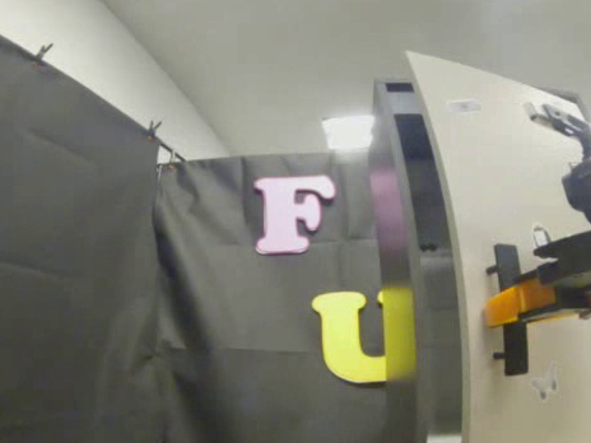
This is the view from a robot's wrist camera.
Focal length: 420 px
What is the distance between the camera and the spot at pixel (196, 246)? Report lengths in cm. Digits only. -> 113.9
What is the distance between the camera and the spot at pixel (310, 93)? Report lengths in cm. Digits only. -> 260.7
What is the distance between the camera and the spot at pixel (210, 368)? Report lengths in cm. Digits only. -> 92.0
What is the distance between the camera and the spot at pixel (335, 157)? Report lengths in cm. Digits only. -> 140.5
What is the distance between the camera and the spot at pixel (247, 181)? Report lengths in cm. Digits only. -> 132.7
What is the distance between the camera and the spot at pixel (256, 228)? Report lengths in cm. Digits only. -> 122.1
